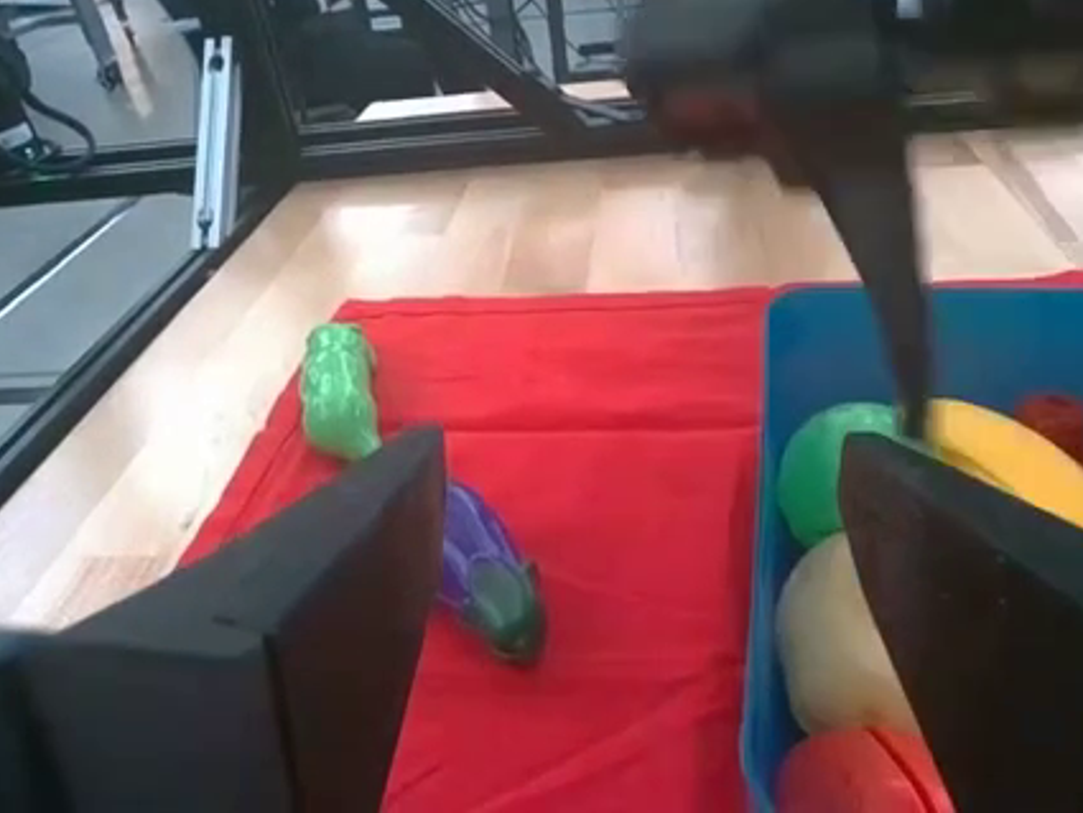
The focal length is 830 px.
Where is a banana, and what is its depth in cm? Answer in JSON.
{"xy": [987, 444], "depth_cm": 24.7}
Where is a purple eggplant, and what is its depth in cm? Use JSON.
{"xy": [490, 579], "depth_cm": 24.3}
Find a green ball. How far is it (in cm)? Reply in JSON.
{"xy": [806, 482], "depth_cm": 24.1}
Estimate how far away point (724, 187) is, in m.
0.515
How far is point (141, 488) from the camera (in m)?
0.338
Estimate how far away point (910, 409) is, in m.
0.175
